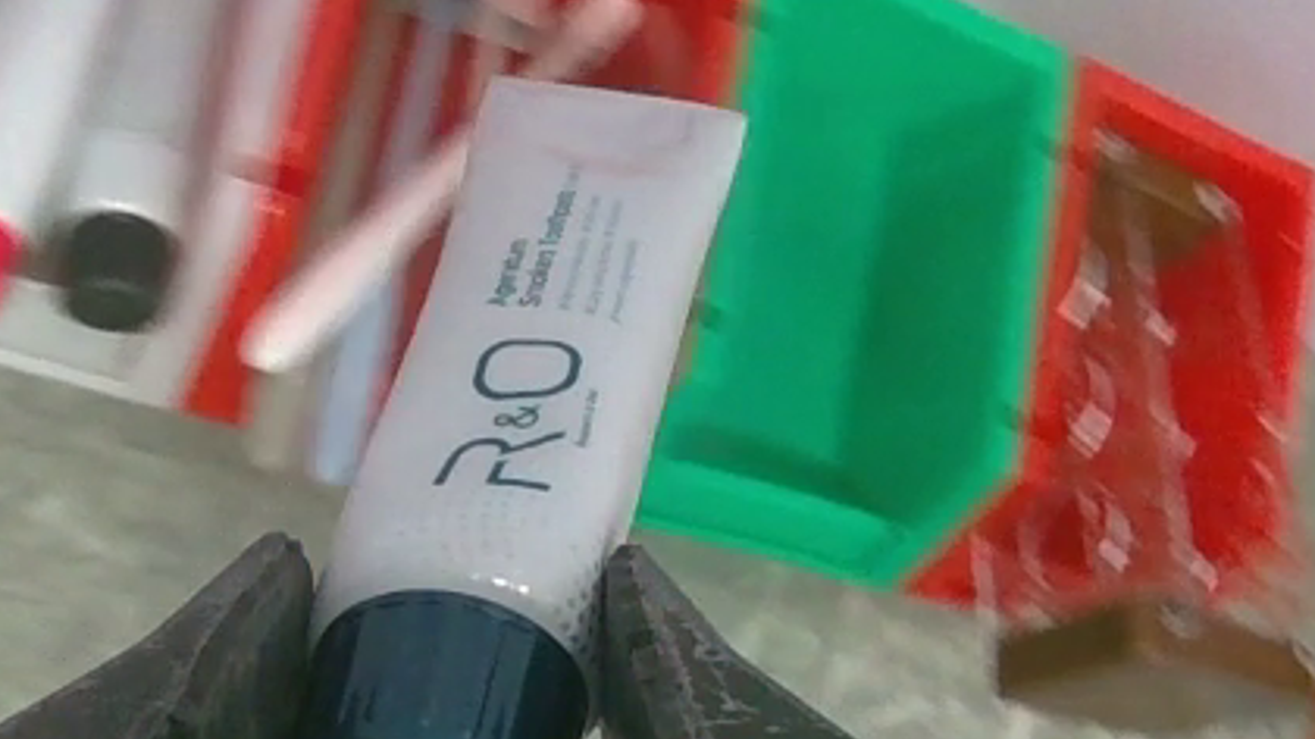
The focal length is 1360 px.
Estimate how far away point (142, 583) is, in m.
0.383
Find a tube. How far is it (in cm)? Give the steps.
Position in the image: (502, 471)
Endpoints: (365, 462), (625, 530)
Span in pixels = sqrt((625 - 365)**2 + (530 - 462)**2) = 269 px
True span ~ 2.9 cm
Depth = focal length * true span / span in pixels = 1360 * 2.9 / 269 = 14.7 cm
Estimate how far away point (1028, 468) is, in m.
0.413
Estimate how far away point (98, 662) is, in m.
0.377
